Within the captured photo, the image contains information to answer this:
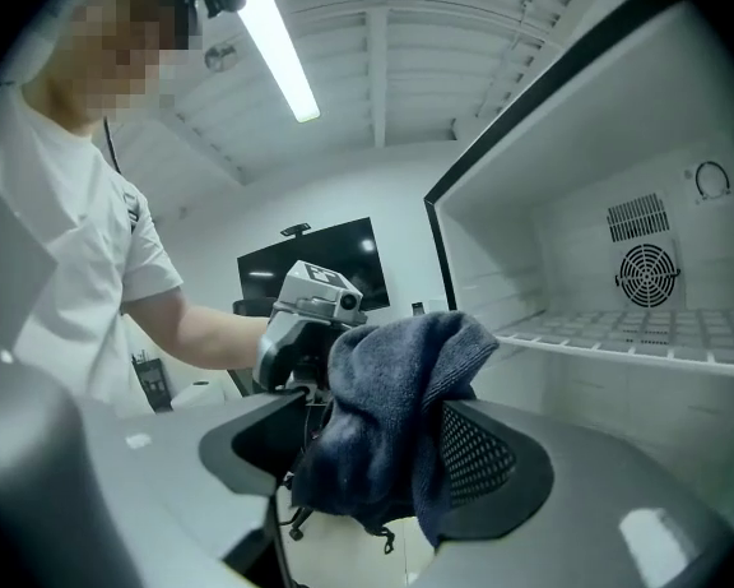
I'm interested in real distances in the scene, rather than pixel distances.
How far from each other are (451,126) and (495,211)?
258.3 cm

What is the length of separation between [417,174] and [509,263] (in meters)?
2.02

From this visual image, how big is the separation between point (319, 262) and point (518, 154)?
1495mm

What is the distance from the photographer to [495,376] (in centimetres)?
24.2

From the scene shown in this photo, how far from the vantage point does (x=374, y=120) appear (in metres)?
1.66

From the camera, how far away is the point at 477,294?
0.801 feet

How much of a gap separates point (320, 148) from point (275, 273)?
62.11 inches

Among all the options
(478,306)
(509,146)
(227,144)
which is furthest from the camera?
(227,144)

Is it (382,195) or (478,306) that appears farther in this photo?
(382,195)

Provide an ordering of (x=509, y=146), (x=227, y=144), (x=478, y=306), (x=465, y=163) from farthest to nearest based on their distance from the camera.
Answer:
(x=227, y=144) > (x=478, y=306) > (x=465, y=163) > (x=509, y=146)

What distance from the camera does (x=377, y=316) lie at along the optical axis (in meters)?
1.78

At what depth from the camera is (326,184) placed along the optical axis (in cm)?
192.3

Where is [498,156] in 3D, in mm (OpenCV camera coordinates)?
(119, -127, 133)

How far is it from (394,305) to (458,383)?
1.71 m

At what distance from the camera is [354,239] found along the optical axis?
1.49 m

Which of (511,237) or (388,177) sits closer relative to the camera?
(511,237)

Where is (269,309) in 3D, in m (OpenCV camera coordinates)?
(-0.530, 0.081, 0.985)

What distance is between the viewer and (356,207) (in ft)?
6.14

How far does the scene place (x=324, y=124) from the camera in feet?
5.29

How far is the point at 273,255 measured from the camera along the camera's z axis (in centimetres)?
157.3

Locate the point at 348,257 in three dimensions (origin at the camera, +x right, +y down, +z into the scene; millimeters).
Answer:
(-145, -290, 1491)

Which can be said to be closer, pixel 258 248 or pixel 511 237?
pixel 511 237

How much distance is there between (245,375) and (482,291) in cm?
102.9
